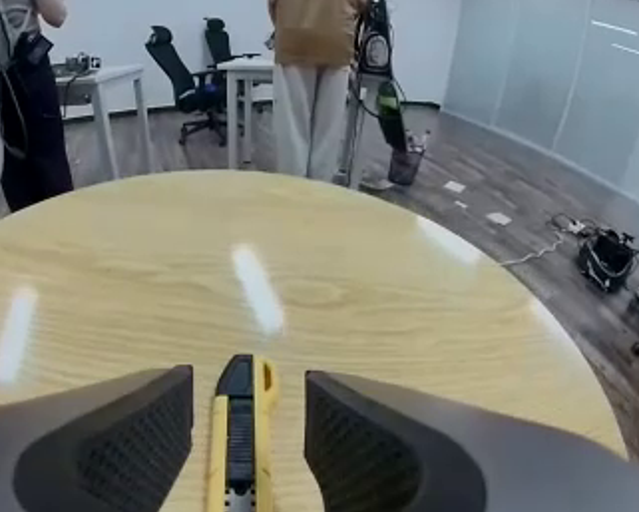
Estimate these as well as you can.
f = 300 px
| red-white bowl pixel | no red-white bowl in this image |
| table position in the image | (x=411, y=305) |
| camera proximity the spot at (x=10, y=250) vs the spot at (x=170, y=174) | the spot at (x=10, y=250) |
